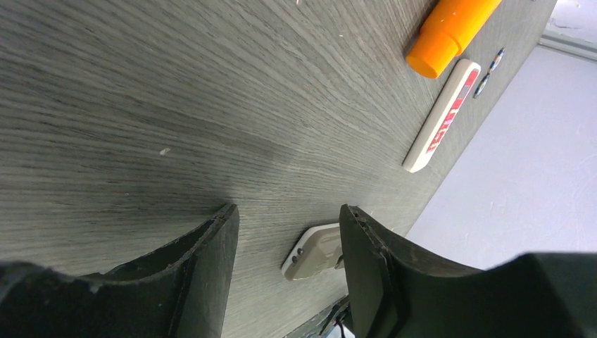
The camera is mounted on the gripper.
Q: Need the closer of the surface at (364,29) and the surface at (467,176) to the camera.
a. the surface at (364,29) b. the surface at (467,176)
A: a
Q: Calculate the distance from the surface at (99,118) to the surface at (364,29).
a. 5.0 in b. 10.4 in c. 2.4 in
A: a
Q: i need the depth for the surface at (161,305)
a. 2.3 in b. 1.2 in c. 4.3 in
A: a
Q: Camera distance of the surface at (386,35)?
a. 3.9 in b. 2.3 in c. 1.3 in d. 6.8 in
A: d
